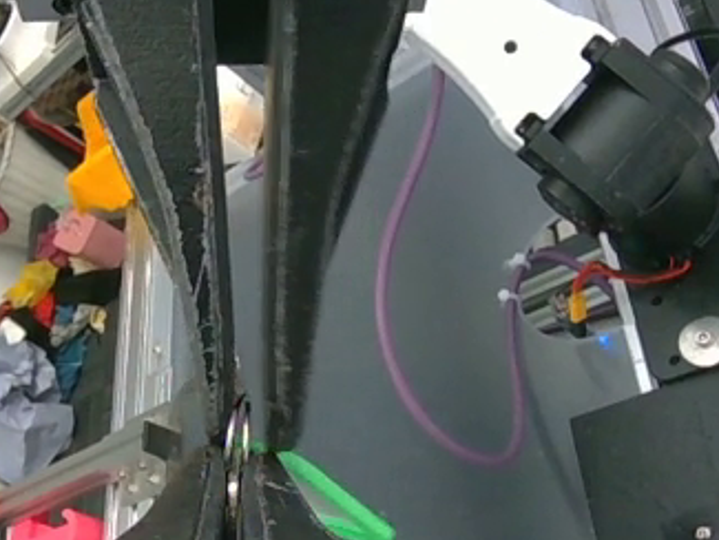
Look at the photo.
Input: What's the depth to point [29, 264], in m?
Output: 2.588 meters, roughly.
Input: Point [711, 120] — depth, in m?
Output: That's 0.451 meters.
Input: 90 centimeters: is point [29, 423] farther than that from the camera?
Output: yes
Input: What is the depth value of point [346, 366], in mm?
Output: It's roughly 677 millimeters from the lens.
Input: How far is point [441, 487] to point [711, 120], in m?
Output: approx 0.272 meters
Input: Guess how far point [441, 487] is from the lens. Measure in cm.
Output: That's 57.4 centimeters.
